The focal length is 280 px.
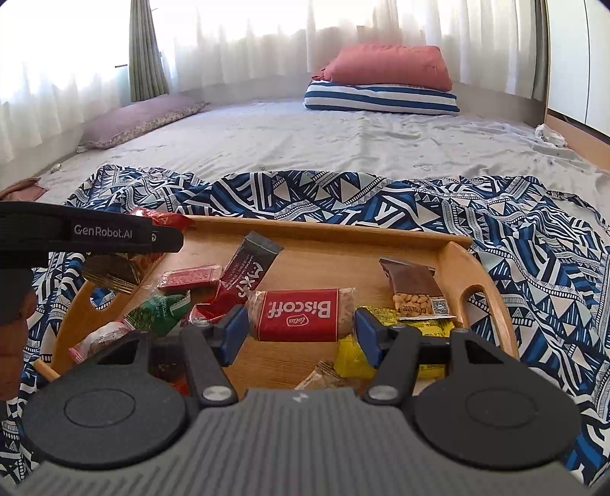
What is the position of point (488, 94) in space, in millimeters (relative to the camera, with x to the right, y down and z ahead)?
(957, -761, 1079)

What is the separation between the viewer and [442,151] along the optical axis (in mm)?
566

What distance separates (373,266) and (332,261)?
39mm

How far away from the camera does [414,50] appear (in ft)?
3.036

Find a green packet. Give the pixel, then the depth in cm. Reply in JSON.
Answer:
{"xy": [158, 309], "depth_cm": 18.9}

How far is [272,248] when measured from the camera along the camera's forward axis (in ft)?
0.766

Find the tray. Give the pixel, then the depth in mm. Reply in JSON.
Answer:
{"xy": [335, 228], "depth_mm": 290}

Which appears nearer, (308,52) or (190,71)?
(308,52)

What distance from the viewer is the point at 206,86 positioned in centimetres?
138.7

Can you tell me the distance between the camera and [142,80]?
122.5cm

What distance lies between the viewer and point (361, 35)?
1.116 m

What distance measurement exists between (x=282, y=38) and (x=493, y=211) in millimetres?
1354

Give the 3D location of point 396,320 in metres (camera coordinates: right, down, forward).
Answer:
(0.067, 0.054, 0.189)

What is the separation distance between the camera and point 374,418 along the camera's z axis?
0.047 m

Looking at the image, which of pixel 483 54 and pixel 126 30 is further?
pixel 126 30

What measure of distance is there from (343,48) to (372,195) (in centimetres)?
119.5

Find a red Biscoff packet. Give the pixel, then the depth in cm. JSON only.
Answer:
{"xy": [297, 315], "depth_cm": 13.2}

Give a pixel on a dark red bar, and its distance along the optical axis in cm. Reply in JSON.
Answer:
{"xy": [247, 267], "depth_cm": 22.8}

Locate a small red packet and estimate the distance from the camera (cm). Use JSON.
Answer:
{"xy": [190, 277], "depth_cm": 24.4}

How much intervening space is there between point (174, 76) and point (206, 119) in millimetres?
655

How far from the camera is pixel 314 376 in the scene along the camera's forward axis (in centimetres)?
16.1

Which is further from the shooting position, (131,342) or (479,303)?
(479,303)

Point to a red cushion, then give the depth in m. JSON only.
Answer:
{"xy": [386, 66], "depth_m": 0.932}
